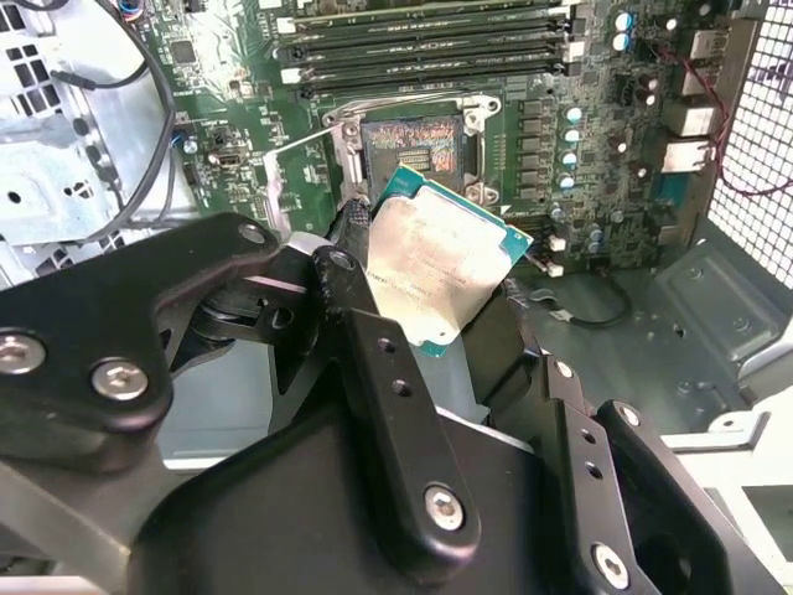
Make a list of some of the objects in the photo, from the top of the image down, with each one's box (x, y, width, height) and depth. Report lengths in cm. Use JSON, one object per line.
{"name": "green computer motherboard", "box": [138, 0, 587, 270], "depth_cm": 28.3}
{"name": "red wire", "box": [660, 48, 133, 149], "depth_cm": 25.7}
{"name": "black cable", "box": [50, 61, 99, 29], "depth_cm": 28.0}
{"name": "metal CPU socket", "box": [361, 115, 104, 81], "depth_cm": 29.1}
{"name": "black cable", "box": [125, 150, 51, 79], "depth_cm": 34.2}
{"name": "black cable", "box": [543, 273, 90, 57], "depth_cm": 30.7}

